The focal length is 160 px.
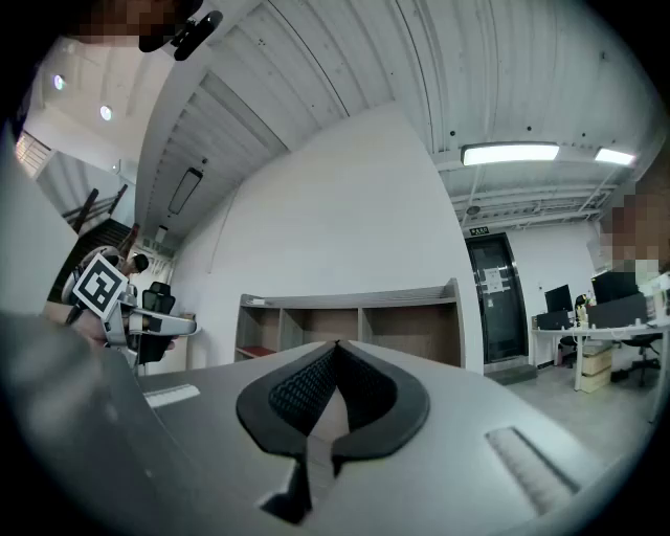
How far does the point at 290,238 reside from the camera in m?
0.87

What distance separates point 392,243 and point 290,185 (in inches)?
36.00

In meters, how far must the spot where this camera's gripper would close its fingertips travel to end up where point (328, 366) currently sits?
0.02

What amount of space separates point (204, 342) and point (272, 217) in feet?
3.88

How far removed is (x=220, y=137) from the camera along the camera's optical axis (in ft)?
4.25

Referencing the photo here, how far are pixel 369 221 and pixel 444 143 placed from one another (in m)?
1.70

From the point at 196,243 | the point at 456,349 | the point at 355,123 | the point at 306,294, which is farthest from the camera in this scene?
the point at 196,243

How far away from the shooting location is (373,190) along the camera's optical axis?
2.349ft

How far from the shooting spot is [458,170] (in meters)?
1.57

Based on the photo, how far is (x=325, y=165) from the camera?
0.98 metres

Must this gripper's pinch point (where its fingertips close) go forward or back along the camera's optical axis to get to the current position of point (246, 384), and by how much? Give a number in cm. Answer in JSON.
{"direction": "back", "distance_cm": 5.1}

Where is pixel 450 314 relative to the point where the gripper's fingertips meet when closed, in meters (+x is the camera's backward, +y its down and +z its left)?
(-0.281, 0.091, -0.329)

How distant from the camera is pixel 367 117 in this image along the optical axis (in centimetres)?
101.7

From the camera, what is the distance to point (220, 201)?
2.11m

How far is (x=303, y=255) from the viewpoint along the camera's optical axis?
0.77 meters

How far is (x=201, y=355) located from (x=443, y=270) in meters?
1.76

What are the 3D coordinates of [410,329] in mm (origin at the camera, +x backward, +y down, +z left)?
(-458, 207, -231)

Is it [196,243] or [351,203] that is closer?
[351,203]

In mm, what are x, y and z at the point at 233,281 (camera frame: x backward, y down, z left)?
(-1025, 121, 754)

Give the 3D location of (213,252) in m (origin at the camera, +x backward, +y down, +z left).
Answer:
(-1.455, -0.125, 1.355)

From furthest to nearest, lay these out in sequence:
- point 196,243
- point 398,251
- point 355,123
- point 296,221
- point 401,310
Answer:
point 196,243, point 355,123, point 296,221, point 398,251, point 401,310

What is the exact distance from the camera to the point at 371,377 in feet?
0.24

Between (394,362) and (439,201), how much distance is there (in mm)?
672

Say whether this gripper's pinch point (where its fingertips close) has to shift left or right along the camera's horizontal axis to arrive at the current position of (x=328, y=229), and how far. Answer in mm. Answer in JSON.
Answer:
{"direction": "left", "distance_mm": 41}

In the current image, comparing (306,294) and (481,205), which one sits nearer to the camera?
(306,294)

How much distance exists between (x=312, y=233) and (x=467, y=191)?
246.4 cm

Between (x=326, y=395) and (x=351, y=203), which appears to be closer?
(x=326, y=395)
